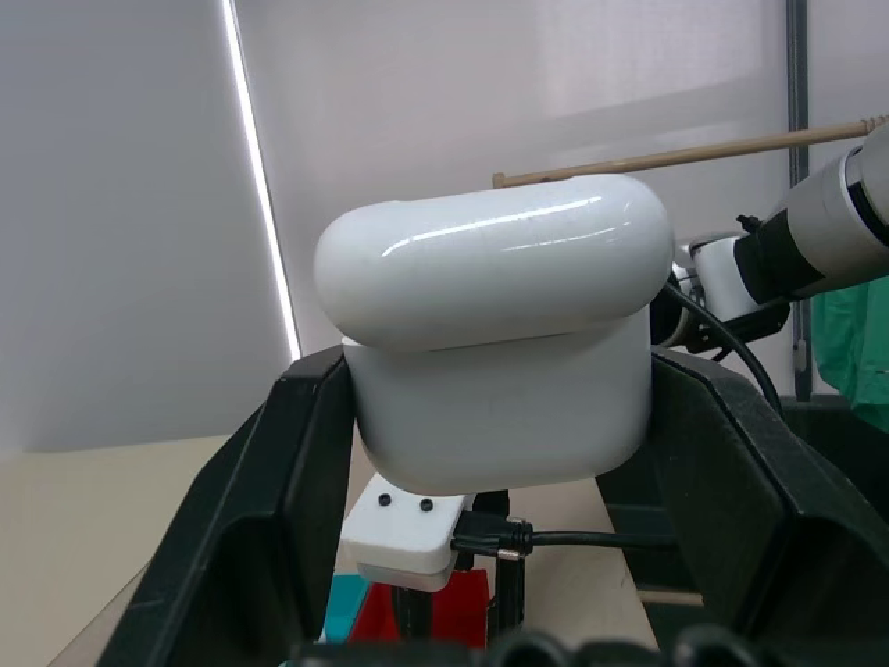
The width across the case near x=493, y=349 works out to 48mm.
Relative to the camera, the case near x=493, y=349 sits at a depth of 86mm.
